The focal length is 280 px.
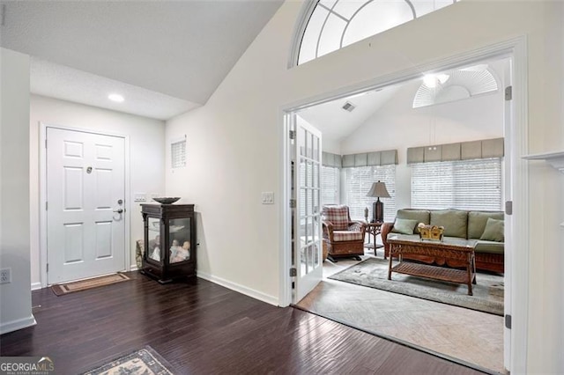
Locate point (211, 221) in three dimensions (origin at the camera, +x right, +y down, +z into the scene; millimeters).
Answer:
(-932, 451, 3754)

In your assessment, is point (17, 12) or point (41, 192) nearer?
point (17, 12)

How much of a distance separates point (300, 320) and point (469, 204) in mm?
4112

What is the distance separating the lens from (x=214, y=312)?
8.88 feet

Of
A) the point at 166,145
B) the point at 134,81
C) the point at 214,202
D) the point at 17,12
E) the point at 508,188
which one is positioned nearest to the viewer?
the point at 508,188

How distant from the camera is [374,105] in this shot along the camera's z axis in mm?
5887

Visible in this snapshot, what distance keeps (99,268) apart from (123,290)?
886 millimetres

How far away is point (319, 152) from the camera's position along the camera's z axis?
11.8 feet

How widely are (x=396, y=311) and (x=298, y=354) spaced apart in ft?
4.11

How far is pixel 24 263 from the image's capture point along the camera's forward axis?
246 cm

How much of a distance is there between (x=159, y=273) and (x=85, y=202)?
140 cm

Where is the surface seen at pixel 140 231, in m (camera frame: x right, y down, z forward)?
(-2.15, 0.68, 4.29)

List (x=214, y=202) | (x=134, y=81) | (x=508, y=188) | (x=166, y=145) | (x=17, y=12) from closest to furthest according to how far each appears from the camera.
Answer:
1. (x=508, y=188)
2. (x=17, y=12)
3. (x=134, y=81)
4. (x=214, y=202)
5. (x=166, y=145)

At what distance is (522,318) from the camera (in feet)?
5.38

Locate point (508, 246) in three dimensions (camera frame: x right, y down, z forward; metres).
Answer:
(1.41, 0.36, 1.75)

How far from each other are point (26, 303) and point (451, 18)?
402 cm

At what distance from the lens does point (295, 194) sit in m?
2.94

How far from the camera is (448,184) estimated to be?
5.24 metres

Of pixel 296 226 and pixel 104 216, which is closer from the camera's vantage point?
pixel 296 226

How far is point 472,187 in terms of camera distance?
16.4 ft

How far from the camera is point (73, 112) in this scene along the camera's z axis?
3.69 meters

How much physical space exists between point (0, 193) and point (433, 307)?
4.07m
